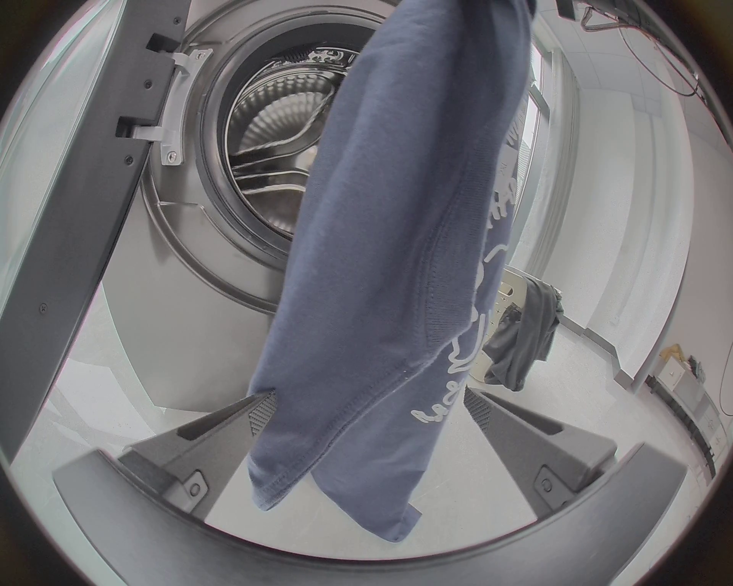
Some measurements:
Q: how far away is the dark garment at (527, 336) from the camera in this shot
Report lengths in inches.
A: 16.0 inches.
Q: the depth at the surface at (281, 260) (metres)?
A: It's about 0.212 metres away.
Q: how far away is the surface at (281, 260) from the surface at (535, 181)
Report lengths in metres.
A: About 2.096 metres.
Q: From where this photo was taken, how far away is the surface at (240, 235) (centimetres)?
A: Looks like 18.4 centimetres.
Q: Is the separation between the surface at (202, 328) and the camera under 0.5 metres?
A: Yes.
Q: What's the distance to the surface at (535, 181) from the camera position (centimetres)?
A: It's about 126.2 centimetres away.
